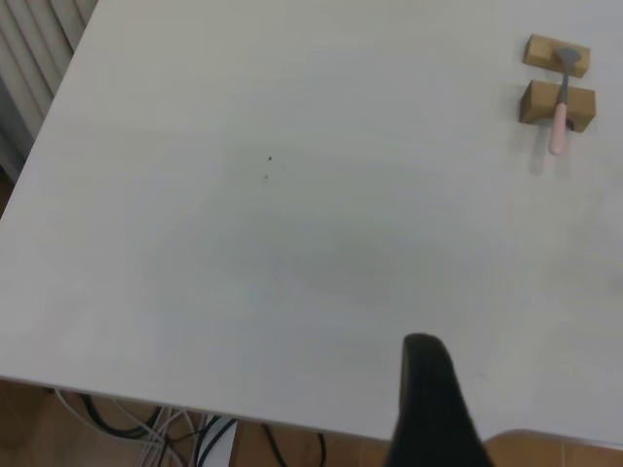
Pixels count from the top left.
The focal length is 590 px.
Out of the spoon at (561, 112) and point (384, 425), closest to the camera is point (384, 425).
By my estimate, point (400, 217) is 536 millimetres from the camera.
Measured from the camera, point (60, 296) is 496 millimetres away.
A straight line from point (279, 190) to the spoon at (561, 112) would be 267 millimetres long.
Point (99, 126) has a depth from the camera of 570 millimetres.
From the viewpoint of this photo, point (134, 43) is 616 millimetres away.
